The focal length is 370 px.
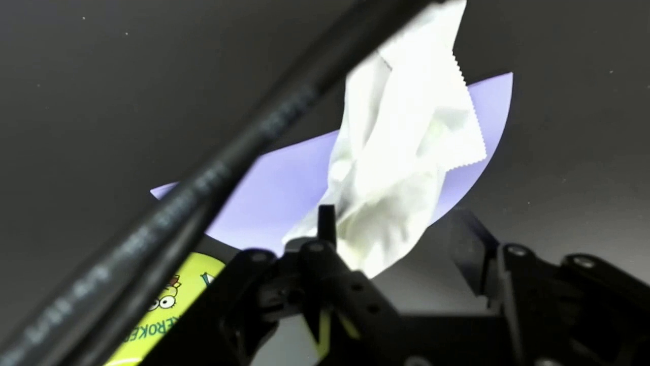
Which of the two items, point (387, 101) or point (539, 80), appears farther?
point (539, 80)

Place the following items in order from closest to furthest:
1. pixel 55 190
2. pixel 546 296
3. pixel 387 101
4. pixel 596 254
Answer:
pixel 546 296, pixel 387 101, pixel 55 190, pixel 596 254

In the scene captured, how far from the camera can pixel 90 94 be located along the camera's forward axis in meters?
0.232

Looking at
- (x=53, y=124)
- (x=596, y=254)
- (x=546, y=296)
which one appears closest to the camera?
(x=546, y=296)

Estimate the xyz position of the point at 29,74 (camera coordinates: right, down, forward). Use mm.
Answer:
(-179, -67, 225)

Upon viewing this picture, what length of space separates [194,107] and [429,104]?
145 mm

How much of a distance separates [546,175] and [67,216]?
1.198 feet

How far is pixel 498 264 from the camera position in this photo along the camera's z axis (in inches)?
4.88

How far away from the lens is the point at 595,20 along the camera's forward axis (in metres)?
0.207

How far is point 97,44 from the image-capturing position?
0.702 feet

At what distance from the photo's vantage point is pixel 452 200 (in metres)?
0.281

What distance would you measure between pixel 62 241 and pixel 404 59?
30.6 centimetres

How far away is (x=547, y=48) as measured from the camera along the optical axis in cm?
21.6

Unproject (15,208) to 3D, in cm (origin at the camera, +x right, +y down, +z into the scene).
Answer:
(-24.0, 1.8, 28.8)

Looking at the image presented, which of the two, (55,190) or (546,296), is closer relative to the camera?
(546,296)

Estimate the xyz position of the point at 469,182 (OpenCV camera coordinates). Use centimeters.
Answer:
(10.4, -0.2, 27.1)

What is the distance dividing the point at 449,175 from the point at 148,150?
8.33 inches

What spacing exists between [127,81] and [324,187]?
145 millimetres

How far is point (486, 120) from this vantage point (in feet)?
0.792

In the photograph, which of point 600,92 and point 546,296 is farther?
point 600,92

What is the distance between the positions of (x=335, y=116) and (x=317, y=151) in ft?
0.095

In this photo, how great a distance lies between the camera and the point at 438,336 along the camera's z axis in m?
0.087

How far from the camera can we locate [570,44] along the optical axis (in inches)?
8.45
